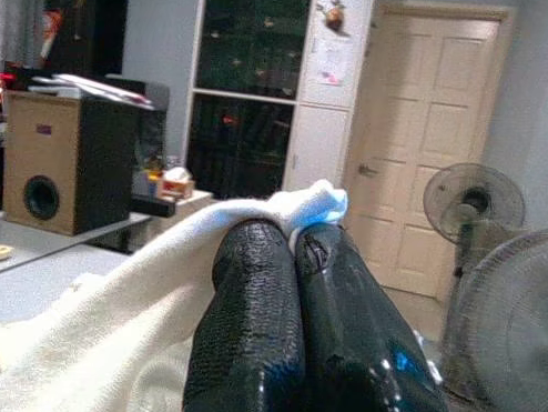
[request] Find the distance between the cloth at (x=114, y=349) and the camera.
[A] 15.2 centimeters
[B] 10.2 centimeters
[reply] [B]
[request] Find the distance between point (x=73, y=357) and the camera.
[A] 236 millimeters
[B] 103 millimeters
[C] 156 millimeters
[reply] [B]
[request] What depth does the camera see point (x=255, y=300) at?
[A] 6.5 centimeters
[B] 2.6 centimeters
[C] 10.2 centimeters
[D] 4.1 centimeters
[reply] [A]
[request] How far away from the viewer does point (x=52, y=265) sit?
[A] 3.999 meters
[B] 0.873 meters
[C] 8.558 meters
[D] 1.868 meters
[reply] [B]
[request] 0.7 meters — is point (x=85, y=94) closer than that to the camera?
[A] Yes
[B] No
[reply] [B]
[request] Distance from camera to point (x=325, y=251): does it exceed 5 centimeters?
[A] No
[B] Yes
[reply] [B]
